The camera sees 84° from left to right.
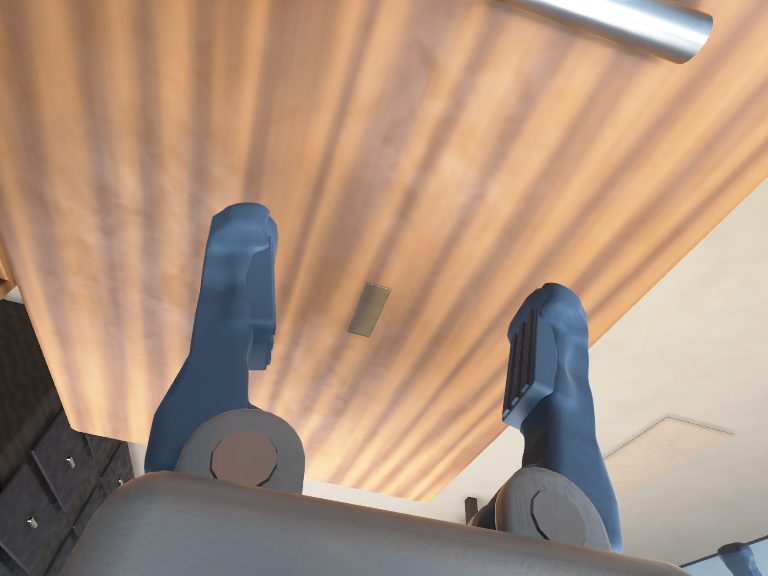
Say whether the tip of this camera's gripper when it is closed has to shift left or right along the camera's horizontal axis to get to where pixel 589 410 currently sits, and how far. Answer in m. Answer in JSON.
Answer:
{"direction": "right", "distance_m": 0.039}

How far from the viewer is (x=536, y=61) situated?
0.877 ft

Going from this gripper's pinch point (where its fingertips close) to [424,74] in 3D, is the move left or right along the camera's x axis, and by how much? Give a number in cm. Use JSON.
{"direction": "right", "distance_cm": 2.1}

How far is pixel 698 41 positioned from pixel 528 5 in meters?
0.095

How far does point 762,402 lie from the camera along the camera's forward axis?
1735 mm

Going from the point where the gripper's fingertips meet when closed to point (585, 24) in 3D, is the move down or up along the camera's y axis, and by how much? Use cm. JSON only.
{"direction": "up", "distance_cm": 14.1}

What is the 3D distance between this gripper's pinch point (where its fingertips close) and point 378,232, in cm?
24.4

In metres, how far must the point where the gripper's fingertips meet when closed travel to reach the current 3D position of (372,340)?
0.341

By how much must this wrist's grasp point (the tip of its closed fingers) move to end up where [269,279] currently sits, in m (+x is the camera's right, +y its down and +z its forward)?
(-0.030, 0.002, -0.029)

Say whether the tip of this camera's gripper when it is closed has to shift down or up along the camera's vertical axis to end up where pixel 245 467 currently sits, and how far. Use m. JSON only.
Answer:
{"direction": "down", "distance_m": 0.030}

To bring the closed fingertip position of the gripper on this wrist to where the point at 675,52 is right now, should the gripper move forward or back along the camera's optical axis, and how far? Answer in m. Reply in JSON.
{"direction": "forward", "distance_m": 0.115}

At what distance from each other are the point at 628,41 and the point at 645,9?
1.6 cm

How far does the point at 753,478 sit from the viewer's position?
2156mm

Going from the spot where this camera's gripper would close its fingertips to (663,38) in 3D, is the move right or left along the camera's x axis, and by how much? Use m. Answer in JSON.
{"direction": "right", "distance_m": 0.148}

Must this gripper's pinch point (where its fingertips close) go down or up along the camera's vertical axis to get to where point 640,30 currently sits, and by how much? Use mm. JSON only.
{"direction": "up", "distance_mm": 136}

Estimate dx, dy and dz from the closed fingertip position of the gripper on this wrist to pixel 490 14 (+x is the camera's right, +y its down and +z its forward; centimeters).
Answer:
(5.8, -15.8, 12.9)

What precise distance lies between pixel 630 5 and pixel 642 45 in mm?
24

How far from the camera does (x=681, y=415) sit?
1836 mm

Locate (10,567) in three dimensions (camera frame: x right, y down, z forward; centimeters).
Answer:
(-133.1, 99.6, 151.6)

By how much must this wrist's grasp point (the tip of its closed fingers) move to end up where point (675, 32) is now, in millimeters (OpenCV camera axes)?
(153, -134, 107)
